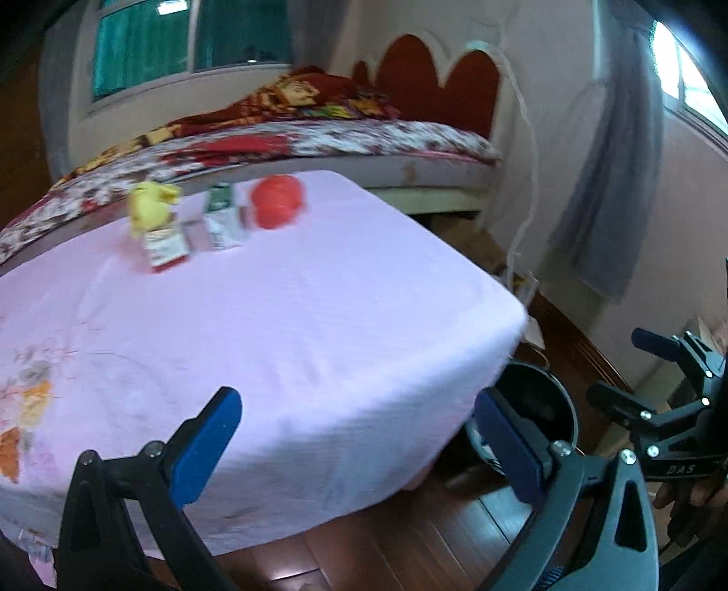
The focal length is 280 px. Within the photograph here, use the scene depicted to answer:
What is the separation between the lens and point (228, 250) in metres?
0.31

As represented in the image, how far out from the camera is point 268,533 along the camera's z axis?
334mm

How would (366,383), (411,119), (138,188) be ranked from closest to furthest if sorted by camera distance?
1. (366,383)
2. (138,188)
3. (411,119)

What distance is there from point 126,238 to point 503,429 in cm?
53.7

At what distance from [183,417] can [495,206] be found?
1.22 m

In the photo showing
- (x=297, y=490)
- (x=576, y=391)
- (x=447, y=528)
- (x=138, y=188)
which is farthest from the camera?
(x=576, y=391)

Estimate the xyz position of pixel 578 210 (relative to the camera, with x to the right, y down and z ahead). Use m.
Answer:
(0.640, -0.287, 0.567)

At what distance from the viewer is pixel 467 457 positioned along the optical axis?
0.51 metres

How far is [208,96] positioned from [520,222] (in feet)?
6.64

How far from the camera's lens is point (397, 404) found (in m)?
0.20

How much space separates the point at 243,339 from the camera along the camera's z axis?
0.21 meters

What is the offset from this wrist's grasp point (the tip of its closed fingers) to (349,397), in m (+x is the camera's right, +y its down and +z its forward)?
(-0.004, 0.025, 0.054)

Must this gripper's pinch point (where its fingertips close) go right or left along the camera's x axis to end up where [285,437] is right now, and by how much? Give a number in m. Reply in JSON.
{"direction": "left", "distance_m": 0.046}

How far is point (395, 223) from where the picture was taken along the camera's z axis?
15.02 inches

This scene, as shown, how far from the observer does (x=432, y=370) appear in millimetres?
208

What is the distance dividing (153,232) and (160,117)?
182.6 centimetres

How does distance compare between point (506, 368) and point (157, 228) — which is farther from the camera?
point (506, 368)

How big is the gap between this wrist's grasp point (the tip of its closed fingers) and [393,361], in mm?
79

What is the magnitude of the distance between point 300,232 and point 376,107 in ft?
4.40

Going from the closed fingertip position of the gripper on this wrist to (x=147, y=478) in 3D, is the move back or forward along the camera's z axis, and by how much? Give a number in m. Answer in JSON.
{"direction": "back", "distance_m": 0.081}

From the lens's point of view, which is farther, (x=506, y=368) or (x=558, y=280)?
(x=558, y=280)

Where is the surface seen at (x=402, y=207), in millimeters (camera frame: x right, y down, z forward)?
(152, -329, 840)

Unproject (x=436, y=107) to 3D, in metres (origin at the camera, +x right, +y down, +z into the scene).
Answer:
(0.384, -0.961, 1.017)

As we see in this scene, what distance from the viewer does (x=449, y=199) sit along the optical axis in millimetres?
906

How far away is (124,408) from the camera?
149 mm

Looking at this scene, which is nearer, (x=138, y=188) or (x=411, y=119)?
(x=138, y=188)

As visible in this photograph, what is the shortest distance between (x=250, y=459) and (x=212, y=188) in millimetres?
369
